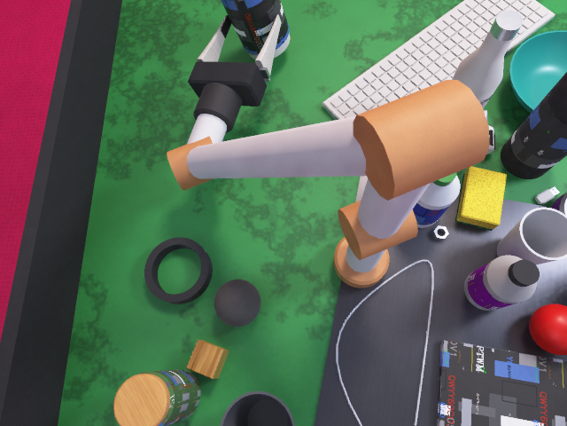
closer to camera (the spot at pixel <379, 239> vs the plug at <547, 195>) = spot at pixel <379, 239>
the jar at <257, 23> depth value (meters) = 0.669
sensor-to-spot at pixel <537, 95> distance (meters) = 0.706
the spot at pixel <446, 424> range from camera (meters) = 0.540
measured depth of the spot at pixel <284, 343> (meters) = 0.606
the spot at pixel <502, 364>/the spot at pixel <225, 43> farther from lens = spot at pixel <225, 43>
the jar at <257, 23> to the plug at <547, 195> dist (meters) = 0.526
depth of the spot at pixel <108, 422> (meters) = 0.587
